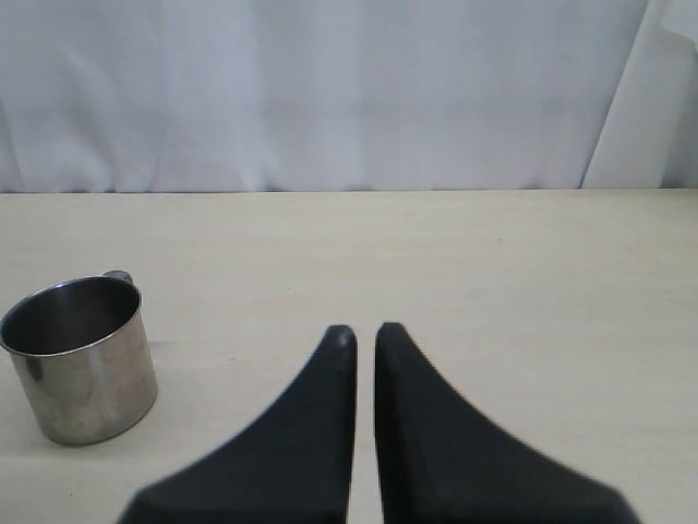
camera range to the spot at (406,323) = 46.2cm
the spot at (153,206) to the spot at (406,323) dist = 37.6cm
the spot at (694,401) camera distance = 38.6cm
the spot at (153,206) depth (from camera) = 67.0cm
